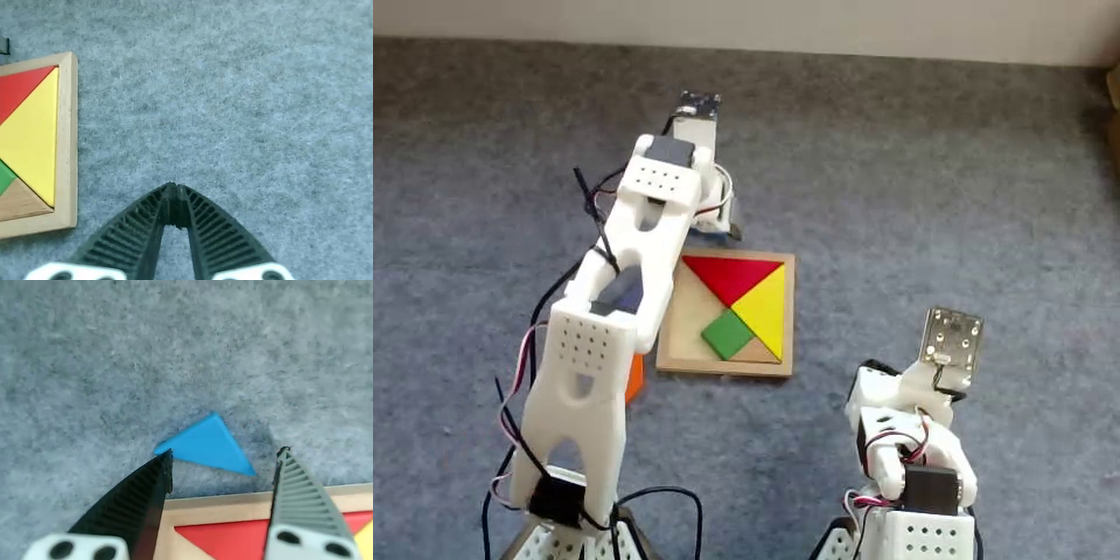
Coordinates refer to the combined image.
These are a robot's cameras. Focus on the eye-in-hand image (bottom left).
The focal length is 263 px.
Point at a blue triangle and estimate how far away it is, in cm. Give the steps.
Position in the image: (201, 445)
Edges: (204, 464), (215, 413)
Size in the image = sqrt((215 - 204)^2 + (464 - 413)^2) = 52 px
Real size: about 2.4 cm
Depth = focal length * real size / size in the image = 263 * 2.4 / 52 = 12.1 cm
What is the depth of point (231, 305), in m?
0.111
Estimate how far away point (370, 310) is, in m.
0.111
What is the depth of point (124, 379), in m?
0.118
